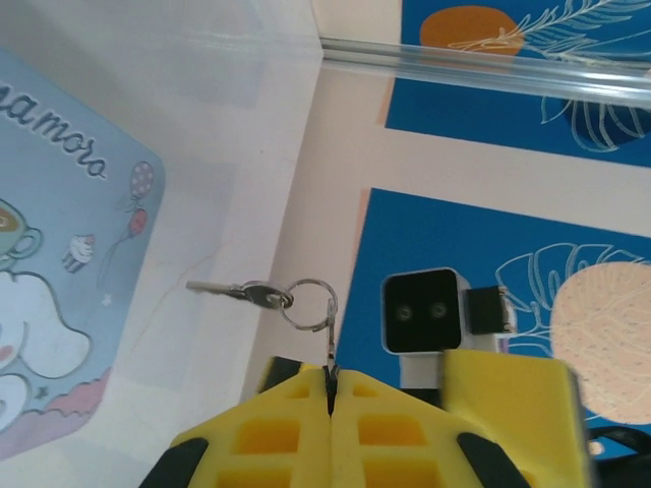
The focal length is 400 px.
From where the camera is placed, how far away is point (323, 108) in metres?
0.721

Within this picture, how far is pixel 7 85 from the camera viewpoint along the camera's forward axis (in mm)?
115

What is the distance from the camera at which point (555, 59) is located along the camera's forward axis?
0.636m

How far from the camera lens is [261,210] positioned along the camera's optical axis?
1.809ft

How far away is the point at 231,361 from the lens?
0.553m

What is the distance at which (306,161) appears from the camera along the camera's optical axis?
0.708 meters

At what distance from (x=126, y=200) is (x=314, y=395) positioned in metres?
0.136

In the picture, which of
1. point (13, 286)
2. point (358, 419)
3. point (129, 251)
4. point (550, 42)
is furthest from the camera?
point (550, 42)

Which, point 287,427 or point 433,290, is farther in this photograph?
point 433,290

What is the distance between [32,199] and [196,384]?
1.240 ft

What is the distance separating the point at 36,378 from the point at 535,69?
2.503 feet

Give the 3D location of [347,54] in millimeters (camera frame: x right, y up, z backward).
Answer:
(38, 339, -713)

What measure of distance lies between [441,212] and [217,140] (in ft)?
1.350

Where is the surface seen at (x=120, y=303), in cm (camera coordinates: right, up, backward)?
(-9.4, -2.8, -18.2)

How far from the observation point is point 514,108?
677mm

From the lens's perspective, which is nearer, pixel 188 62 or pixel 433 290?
pixel 433 290

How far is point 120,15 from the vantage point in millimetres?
244
